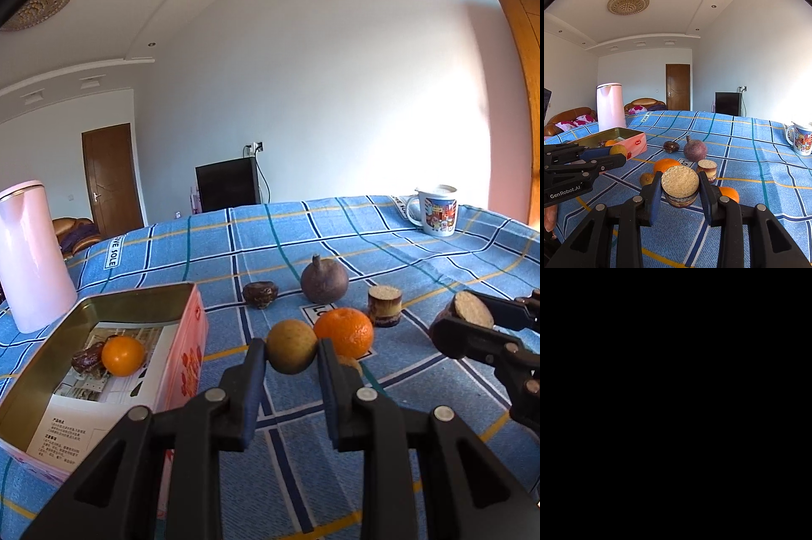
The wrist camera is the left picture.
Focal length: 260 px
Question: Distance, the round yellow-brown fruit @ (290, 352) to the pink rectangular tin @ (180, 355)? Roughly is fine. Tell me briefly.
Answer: Estimated: 9 centimeters.

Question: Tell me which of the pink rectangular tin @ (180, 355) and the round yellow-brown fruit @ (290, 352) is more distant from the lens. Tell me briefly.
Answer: The pink rectangular tin is further.

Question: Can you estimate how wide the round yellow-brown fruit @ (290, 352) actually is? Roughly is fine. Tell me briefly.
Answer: Something like 2 centimeters.

